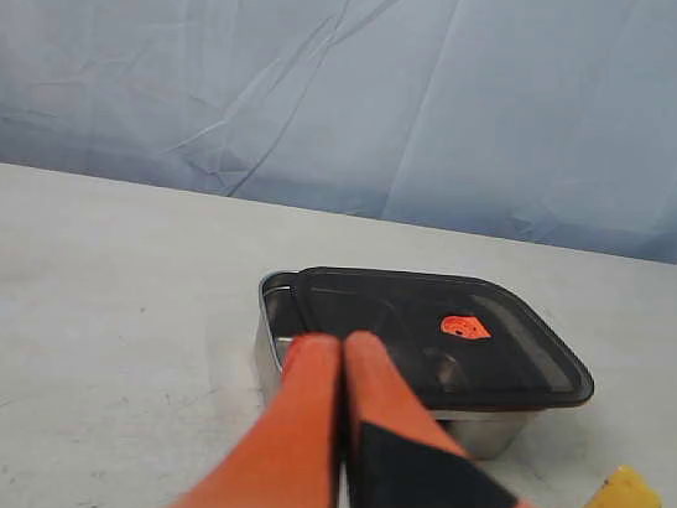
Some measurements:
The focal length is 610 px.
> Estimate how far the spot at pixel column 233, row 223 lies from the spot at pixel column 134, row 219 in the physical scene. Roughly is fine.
11 cm.
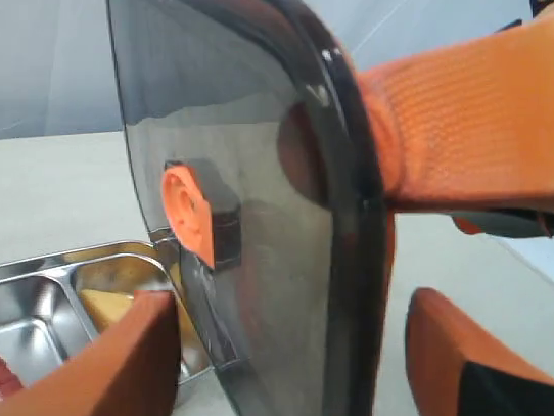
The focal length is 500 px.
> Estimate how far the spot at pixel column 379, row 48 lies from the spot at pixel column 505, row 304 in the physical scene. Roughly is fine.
54 cm.
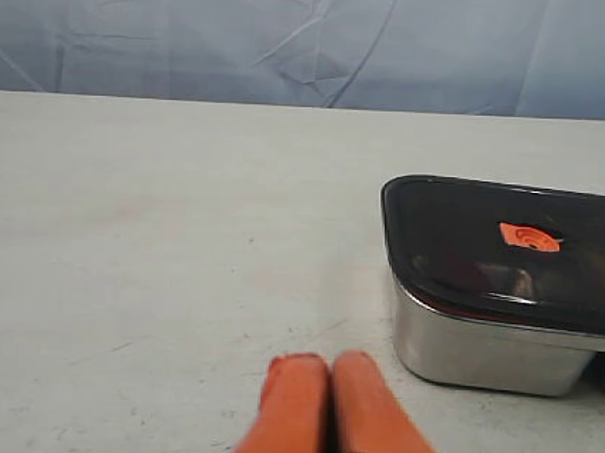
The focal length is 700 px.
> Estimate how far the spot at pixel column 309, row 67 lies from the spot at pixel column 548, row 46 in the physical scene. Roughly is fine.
27 cm.
